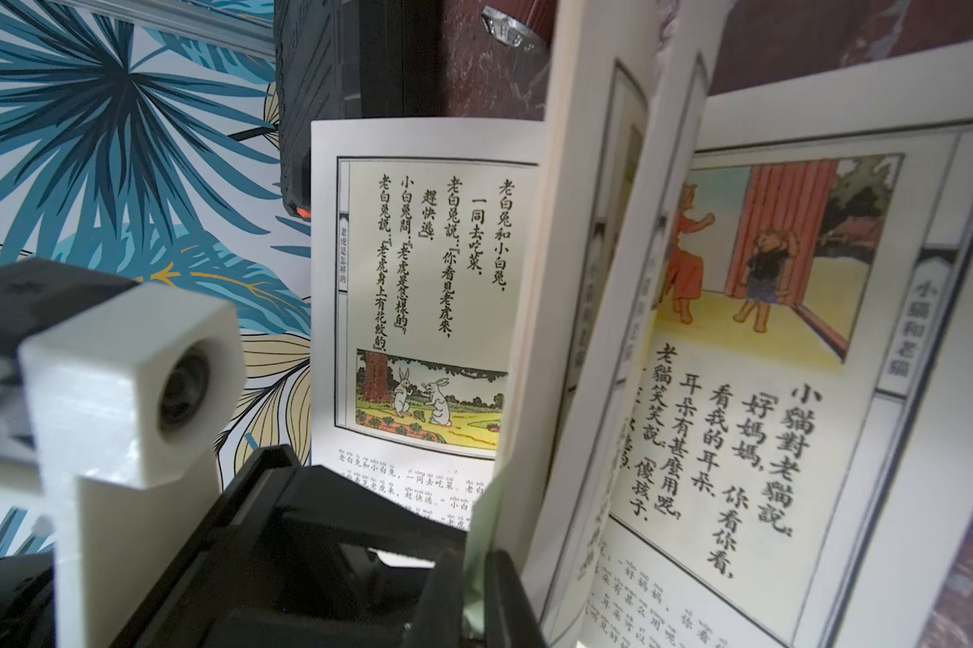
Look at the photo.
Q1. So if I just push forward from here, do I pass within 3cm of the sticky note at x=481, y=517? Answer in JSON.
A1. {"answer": true}

